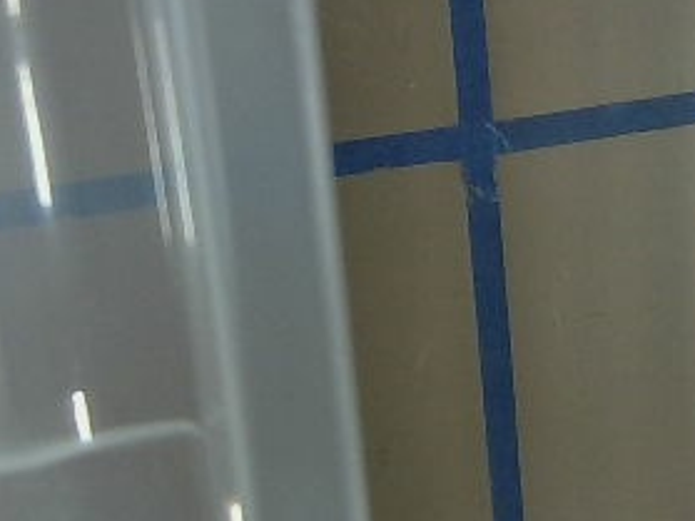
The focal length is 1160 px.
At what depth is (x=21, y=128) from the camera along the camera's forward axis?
12.11 inches

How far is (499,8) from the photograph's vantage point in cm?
31.6

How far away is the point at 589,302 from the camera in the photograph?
0.350 meters

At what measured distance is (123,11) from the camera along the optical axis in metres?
0.302

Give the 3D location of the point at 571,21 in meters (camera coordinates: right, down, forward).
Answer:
(0.063, -0.068, 0.321)

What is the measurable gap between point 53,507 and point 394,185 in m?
0.131

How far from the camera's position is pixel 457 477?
0.361 meters

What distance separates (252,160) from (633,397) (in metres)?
0.143

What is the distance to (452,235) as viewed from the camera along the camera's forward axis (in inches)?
13.22

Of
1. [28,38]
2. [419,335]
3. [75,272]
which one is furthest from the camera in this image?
[419,335]

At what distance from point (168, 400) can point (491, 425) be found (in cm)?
9.7

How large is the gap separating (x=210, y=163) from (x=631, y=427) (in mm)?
158

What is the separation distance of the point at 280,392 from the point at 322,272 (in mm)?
38

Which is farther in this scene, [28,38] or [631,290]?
[631,290]

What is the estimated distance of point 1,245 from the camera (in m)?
0.317

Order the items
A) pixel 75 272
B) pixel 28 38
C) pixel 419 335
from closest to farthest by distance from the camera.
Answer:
pixel 28 38 < pixel 75 272 < pixel 419 335

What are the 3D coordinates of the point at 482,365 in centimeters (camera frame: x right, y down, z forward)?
(4.1, 3.2, 35.1)

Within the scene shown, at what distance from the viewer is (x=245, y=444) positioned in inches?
13.63

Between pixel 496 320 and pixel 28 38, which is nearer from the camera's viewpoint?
pixel 28 38

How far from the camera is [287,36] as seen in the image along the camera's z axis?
31.0 centimetres

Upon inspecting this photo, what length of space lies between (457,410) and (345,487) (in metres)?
0.041

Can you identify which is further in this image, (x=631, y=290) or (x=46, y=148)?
(x=631, y=290)

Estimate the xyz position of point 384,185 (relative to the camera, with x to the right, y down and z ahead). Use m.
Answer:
(0.011, -0.021, 0.328)
